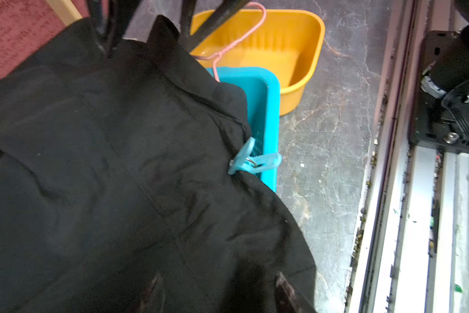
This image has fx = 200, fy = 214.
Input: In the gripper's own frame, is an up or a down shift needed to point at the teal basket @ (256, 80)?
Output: up
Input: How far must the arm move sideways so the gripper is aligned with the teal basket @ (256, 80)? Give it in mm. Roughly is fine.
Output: 44 right
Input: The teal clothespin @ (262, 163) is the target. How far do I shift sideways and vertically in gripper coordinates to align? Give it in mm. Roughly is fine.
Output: 37 right, 21 up
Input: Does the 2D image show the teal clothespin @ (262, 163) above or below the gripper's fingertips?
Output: above
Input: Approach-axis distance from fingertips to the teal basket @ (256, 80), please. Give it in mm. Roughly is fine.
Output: 183
